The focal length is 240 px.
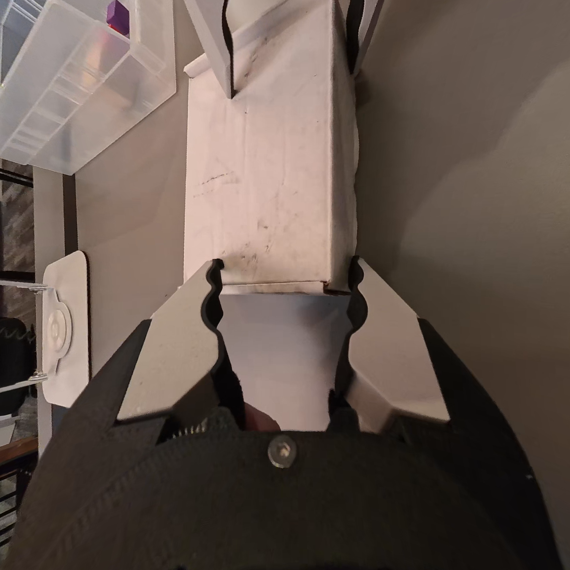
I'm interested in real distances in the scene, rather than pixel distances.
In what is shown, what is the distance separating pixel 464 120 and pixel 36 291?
547 millimetres

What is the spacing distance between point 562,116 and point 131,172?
0.376m

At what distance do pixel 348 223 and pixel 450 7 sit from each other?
0.135m

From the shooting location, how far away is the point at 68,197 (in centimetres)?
38.9

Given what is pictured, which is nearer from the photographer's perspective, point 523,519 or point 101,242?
point 523,519

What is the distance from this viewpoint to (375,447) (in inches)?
1.95

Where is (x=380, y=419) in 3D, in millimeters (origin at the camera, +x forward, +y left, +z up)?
(63, -25, -36)

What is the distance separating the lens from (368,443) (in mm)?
50

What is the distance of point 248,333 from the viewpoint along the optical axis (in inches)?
7.74

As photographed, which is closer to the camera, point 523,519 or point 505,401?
point 523,519

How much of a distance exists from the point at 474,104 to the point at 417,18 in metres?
0.068

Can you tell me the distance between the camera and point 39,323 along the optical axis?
0.433 metres

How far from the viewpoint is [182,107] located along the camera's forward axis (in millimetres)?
252

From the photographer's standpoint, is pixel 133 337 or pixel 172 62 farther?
pixel 172 62

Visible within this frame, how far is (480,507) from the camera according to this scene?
0.045 m

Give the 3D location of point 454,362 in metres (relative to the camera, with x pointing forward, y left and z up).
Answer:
(0.072, -0.051, -0.023)

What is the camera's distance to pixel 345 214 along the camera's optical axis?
0.430 feet

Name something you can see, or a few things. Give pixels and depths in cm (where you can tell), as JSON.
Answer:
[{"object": "clear plastic bin", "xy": [77, 92]}, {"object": "purple cube", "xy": [117, 15], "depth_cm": 29.1}, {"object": "closed white mailer box", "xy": [262, 185], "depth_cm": 13.4}, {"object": "white mounting plate", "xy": [66, 327], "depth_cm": 35.2}]
